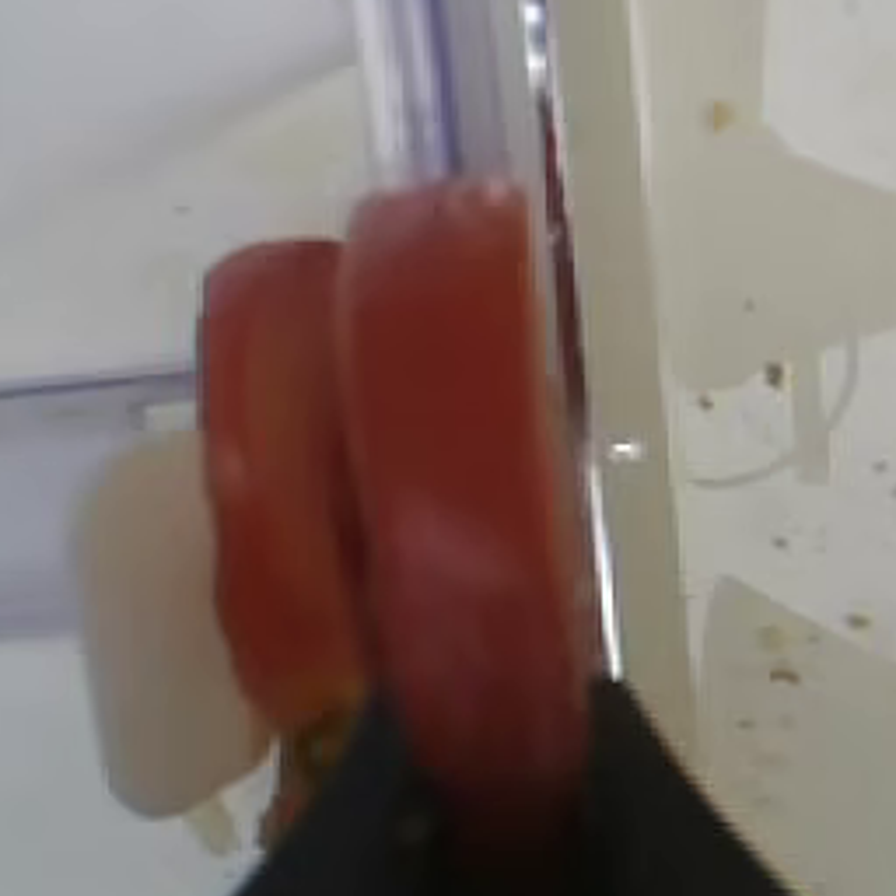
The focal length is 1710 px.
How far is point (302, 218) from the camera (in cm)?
21.4
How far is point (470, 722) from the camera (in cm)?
10.5
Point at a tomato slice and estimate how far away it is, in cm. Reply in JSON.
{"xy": [477, 575], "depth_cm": 10.5}
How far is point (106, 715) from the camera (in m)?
0.167
